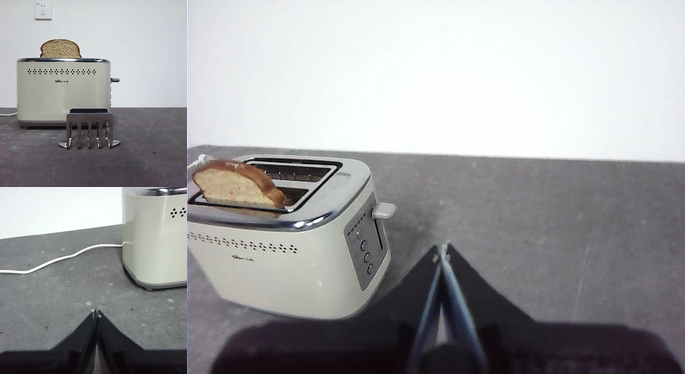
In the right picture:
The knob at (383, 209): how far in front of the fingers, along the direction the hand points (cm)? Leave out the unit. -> 31.4
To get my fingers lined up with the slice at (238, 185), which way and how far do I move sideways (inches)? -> left 9.1
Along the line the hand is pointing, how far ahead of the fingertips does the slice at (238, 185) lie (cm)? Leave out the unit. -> 27.0
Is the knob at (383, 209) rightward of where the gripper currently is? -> no
